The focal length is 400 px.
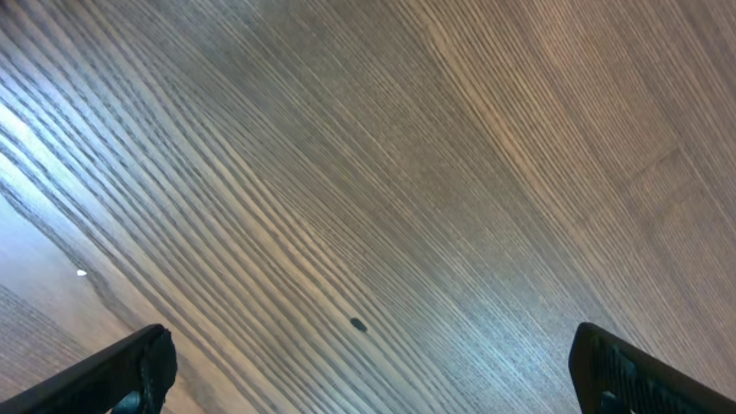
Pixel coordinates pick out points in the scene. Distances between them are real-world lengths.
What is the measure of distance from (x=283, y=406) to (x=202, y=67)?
8.63 inches

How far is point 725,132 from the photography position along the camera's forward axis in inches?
10.39

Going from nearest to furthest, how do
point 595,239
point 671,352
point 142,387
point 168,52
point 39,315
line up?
point 142,387, point 168,52, point 39,315, point 595,239, point 671,352

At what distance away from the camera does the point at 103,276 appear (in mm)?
233

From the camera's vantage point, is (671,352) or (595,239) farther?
(671,352)

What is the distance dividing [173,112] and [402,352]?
0.676 feet

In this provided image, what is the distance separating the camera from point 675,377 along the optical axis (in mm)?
66

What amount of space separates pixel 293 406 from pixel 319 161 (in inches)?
6.61

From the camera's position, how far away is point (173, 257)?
23.6 centimetres

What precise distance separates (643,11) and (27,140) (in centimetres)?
36.0

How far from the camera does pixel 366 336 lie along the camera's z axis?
0.26 metres

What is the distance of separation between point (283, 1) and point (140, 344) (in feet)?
0.62

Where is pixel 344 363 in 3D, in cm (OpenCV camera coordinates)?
(-1.5, 10.5, 26.7)

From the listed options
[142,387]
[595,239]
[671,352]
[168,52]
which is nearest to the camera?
[142,387]

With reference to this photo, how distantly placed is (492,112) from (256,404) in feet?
0.80

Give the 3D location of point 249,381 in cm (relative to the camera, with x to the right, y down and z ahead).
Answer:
(-7.8, 11.5, 26.2)

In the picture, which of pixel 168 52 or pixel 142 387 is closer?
pixel 142 387

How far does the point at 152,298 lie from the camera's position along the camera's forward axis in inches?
9.45

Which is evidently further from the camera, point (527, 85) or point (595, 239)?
point (595, 239)

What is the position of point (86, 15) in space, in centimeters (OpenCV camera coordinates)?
(-14.3, -9.7, 20.1)

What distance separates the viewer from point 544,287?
0.898 ft

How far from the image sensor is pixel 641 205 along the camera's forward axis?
0.27 meters

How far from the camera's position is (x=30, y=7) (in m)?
0.20
